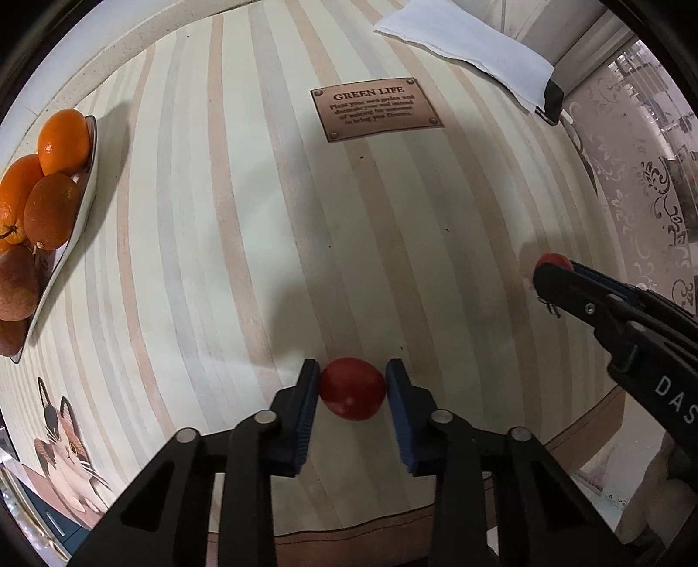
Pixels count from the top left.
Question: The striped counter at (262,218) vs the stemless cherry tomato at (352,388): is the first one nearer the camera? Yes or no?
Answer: no

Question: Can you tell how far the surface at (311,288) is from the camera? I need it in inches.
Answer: 5.1

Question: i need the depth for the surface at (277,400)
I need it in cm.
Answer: 9.1

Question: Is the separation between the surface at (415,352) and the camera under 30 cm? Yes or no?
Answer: yes

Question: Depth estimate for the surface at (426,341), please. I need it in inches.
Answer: 5.1

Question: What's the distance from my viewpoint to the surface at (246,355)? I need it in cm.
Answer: 12.7

